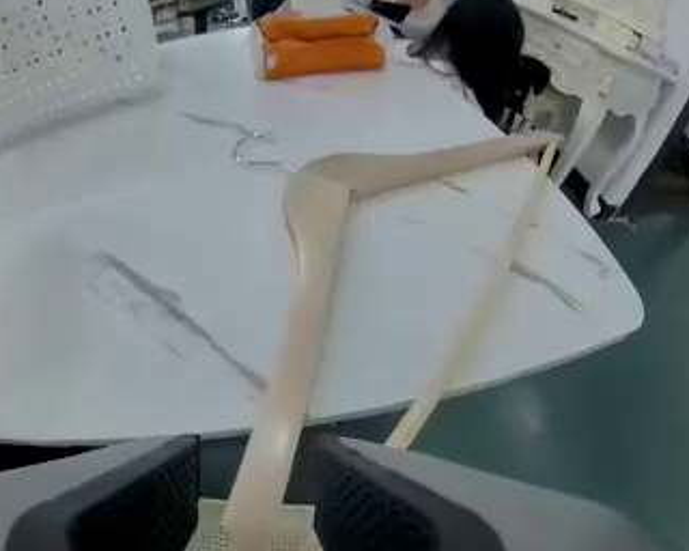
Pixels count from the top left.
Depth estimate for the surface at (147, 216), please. approximately 206 mm
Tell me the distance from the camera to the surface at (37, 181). approximately 228 mm
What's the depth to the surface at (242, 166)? approximately 246 mm
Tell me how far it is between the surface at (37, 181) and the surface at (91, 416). approximately 270 mm
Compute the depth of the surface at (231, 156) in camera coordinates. approximately 256 mm
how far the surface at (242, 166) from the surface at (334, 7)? approximately 385 mm
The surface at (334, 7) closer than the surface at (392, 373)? no
